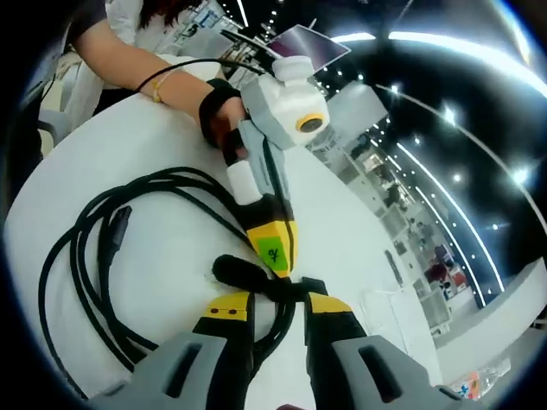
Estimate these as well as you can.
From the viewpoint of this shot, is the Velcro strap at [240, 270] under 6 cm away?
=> no
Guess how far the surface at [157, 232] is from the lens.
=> 10.6 cm
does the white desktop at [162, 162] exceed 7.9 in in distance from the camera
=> no
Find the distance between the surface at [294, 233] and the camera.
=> 15.7 cm
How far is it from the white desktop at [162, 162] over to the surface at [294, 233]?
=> 13.8 cm
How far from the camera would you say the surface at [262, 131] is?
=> 16.3 cm
